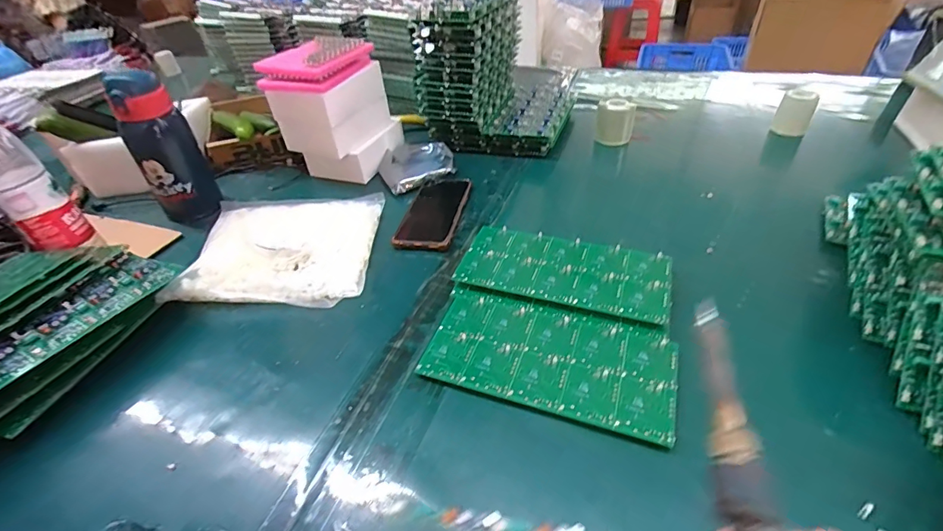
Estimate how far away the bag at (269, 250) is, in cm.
57.7
